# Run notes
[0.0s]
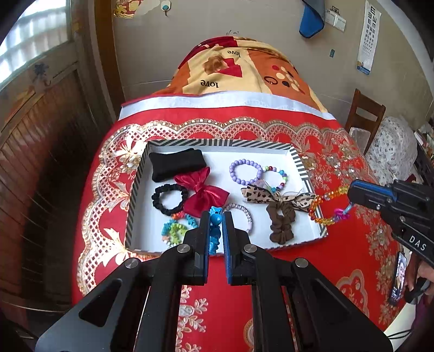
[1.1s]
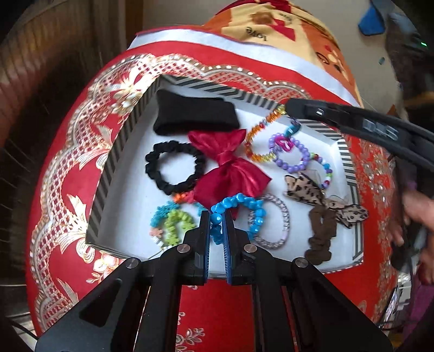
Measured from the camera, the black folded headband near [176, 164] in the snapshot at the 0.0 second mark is 0.303 m away.
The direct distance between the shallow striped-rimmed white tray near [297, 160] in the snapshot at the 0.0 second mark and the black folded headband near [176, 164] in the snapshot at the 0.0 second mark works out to 0.255 m.
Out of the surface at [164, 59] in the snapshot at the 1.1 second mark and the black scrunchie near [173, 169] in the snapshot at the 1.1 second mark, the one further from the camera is the surface at [164, 59] in the snapshot at the 1.1 second mark.
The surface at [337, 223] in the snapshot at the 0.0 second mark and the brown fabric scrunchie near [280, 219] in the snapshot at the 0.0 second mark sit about 0.158 m from each other.
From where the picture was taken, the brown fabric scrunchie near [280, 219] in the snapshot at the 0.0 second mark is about 0.258 m away.
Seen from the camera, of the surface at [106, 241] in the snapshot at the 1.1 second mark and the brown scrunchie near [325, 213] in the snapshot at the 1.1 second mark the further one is the brown scrunchie near [325, 213] in the snapshot at the 1.1 second mark.
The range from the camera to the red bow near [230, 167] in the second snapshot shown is 0.171 m.
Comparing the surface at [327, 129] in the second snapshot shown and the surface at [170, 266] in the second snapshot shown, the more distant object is the surface at [327, 129] in the second snapshot shown.
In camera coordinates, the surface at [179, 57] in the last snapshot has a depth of 0.225 m.
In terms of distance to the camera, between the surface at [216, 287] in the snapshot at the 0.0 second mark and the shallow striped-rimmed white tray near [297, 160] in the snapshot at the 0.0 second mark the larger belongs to the shallow striped-rimmed white tray near [297, 160] in the snapshot at the 0.0 second mark.
